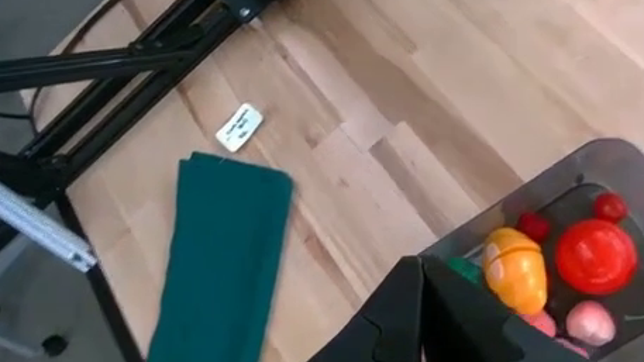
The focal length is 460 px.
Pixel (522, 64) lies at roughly 40 centimeters from the camera.
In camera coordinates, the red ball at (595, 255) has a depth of 30 centimeters.
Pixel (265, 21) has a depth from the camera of 53 centimeters.
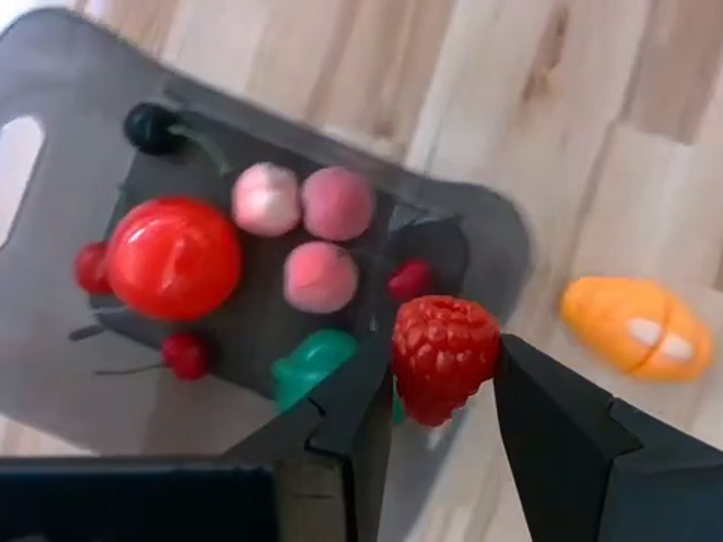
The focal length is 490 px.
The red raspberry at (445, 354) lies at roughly 10 centimeters from the camera.
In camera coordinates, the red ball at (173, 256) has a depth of 21 centimeters.
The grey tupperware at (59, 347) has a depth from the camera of 27 centimeters.
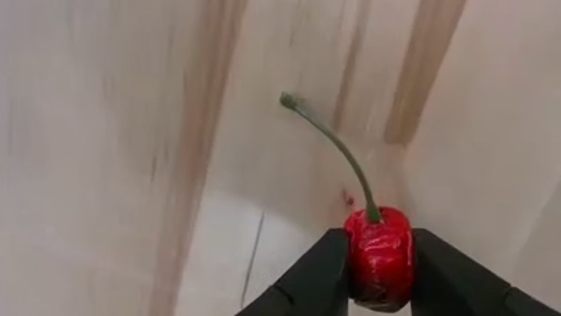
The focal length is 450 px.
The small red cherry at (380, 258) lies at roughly 9 centimeters from the camera.
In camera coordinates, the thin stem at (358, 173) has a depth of 10 centimeters.
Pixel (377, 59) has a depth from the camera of 9 centimeters.
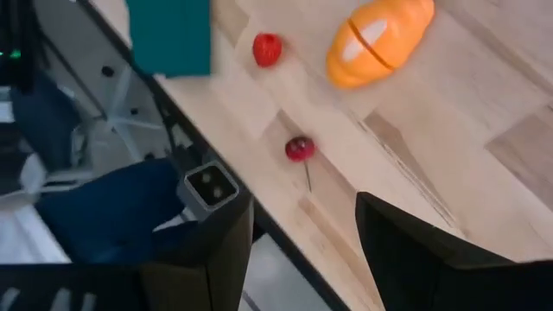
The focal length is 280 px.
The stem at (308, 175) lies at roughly 25 centimeters from the camera.
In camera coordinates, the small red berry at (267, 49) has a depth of 21 centimeters.
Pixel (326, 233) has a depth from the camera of 25 centimeters.
